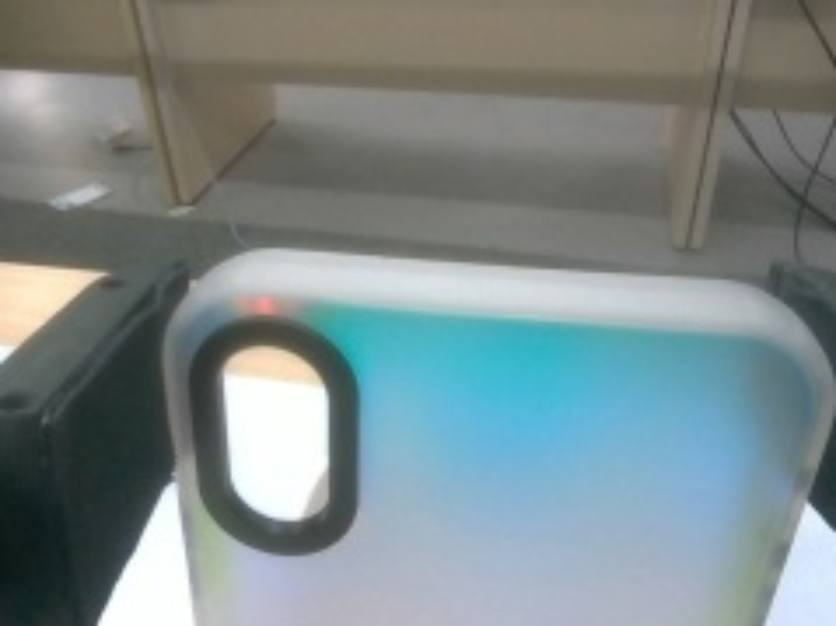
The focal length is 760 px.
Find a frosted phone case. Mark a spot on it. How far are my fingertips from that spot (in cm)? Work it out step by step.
Where the fingertips would meet: at (466, 294), depth: about 11.2 cm
Frosted phone case: at (578, 424), depth: about 8.1 cm
Forward = object depth - fingertip depth = 8.1 - 11.2 = -3.1 cm
Right of the fingertips: about 0.9 cm
Down from the fingertips: about 1.2 cm
Straight-line distance = sqrt(forward^2 + right^2 + down^2) = sqrt((-3.1)^2 + 0.9^2 + 1.2^2) = 3.4 cm
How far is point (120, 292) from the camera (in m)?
0.089
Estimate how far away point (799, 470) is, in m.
0.081
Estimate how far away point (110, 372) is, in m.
0.078
